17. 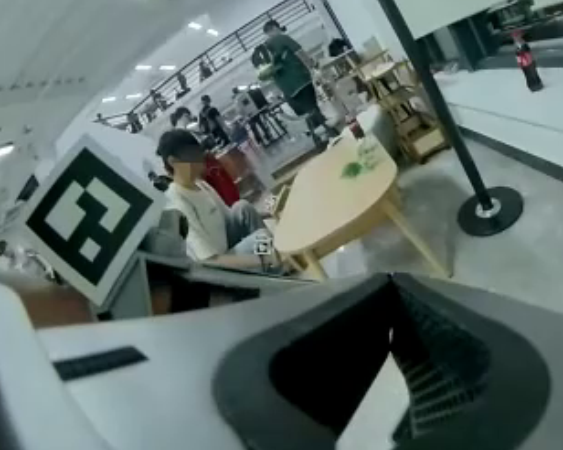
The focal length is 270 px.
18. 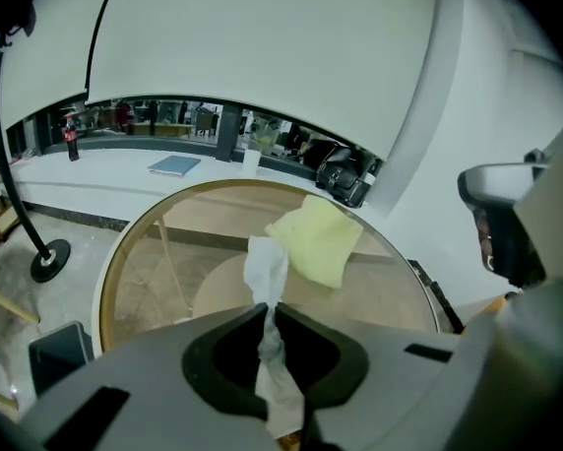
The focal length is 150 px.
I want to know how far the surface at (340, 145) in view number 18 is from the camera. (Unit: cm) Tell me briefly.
Maybe 77 centimetres.
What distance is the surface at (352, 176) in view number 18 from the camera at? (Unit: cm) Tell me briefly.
It's 68 centimetres away.
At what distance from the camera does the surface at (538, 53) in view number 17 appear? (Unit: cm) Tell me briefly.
That's 70 centimetres.
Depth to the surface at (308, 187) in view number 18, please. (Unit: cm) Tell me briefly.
The depth is 77 centimetres.
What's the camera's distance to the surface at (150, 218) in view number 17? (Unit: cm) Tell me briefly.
15 centimetres or so.
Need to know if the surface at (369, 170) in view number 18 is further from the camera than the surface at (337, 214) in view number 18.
Yep
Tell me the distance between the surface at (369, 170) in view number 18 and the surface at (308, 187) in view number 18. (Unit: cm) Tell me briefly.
Around 33 centimetres.
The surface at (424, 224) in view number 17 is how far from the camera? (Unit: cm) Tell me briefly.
About 123 centimetres.
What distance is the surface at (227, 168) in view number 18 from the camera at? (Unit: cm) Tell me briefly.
Looks like 64 centimetres.
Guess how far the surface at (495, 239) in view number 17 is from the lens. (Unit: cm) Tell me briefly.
I'd estimate 85 centimetres.
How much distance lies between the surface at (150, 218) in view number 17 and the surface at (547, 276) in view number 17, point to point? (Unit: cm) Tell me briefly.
The distance is about 96 centimetres.
